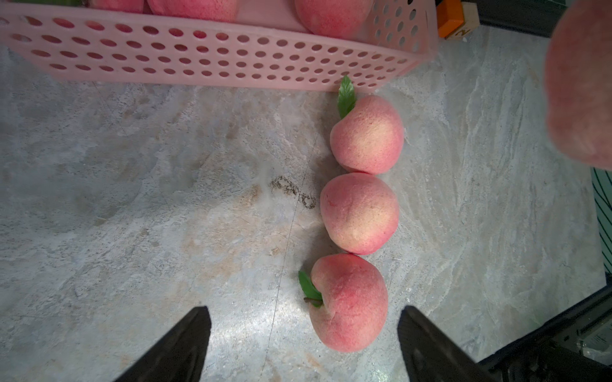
<question>How far off is the surface at (362, 73) from whoever took this picture in cm? Round it.</question>
<answer>22 cm.</answer>
<question>Give me the range from the camera to the surface at (406, 42). Give it in cm. Round it.</question>
<answer>22 cm.</answer>
<question>Looking at this photo, would you say the surface at (472, 230) is nearer to the camera than the surface at (126, 253)?</question>
<answer>No.</answer>
